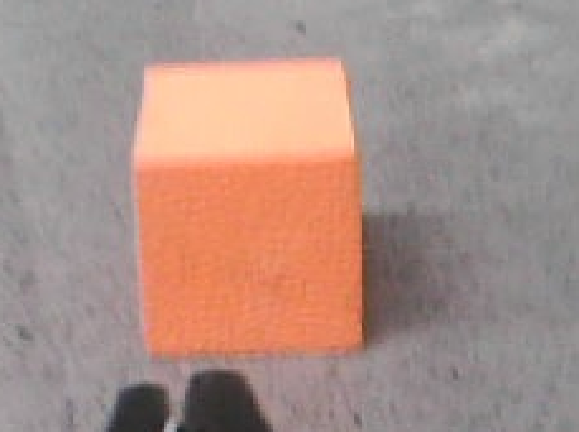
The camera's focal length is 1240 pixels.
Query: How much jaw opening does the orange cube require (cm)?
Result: 5.8
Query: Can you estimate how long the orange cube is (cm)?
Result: 8.5
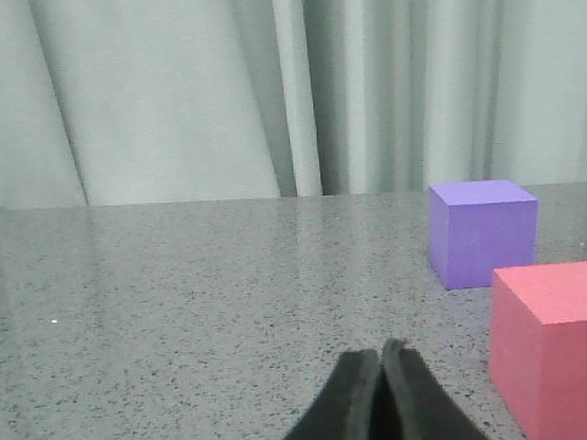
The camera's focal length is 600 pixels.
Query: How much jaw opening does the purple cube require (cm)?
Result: 7.5
